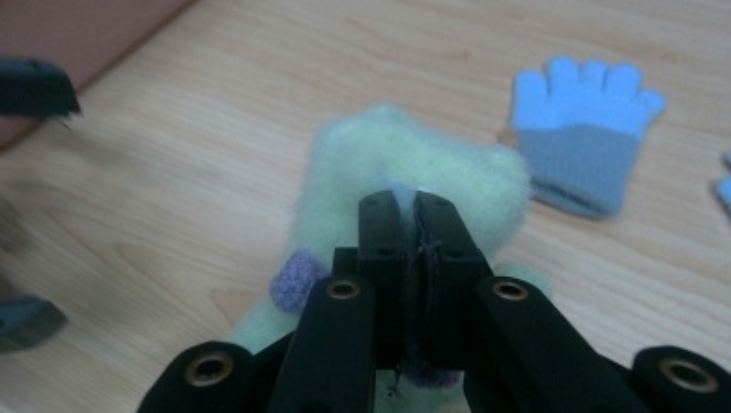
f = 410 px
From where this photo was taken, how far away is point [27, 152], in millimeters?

237 mm.

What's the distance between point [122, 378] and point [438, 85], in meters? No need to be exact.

0.24 m.

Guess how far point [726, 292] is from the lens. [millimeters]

193 mm.

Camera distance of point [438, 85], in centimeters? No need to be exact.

27 cm.

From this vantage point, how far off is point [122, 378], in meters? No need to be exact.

0.17 m.

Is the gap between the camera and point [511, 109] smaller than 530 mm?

Yes.

